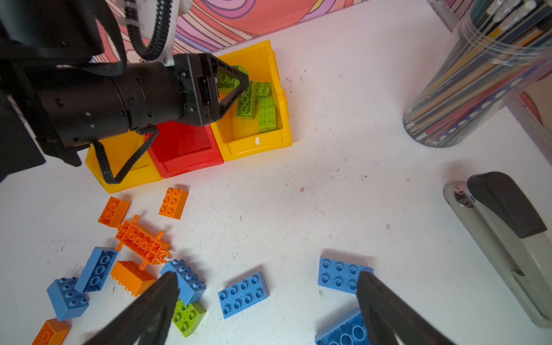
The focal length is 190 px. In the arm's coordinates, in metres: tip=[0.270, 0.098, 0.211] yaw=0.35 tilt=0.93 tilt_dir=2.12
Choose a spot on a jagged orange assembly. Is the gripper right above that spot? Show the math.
Jagged orange assembly: pixel (141, 242)
Going straight down, the gripper lands at: (300, 272)
Offset right in the image ≈ -0.259 m
Offset up in the image ≈ 0.043 m
Image right, in the arm's axes = (cos(yaw), sin(yaw)) = (cos(0.35), sin(0.35)) = (0.939, 0.343)
Image up, in the arm's axes = (-sin(yaw), cos(yaw)) = (-0.343, 0.939)
Move = offset right · image right + offset up · image up = -0.259 · (0.939, 0.343) + 0.043 · (-0.343, 0.939) = (-0.258, -0.048) m
Goal = tip + move = (0.270, 0.098) + (-0.258, -0.048) = (0.012, 0.050) m
Length of the move = √((-0.258)² + (-0.048)²) = 0.262 m
Lined up (within 0.02 m)? 0.262 ≥ 0.02, so no
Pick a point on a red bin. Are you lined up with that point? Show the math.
Red bin: pixel (184, 161)
Going straight down, the gripper lands at: (300, 272)
Offset right in the image ≈ -0.183 m
Offset up in the image ≈ 0.164 m
Image right, in the arm's axes = (cos(yaw), sin(yaw)) = (cos(0.35), sin(0.35)) = (0.939, 0.343)
Image up, in the arm's axes = (-sin(yaw), cos(yaw)) = (-0.343, 0.939)
Move = offset right · image right + offset up · image up = -0.183 · (0.939, 0.343) + 0.164 · (-0.343, 0.939) = (-0.228, 0.091) m
Goal = tip + move = (0.270, 0.098) + (-0.228, 0.091) = (0.042, 0.189) m
Length of the move = √((-0.228)² + 0.091²) = 0.245 m
Lined up (within 0.02 m)? 0.245 ≥ 0.02, so no
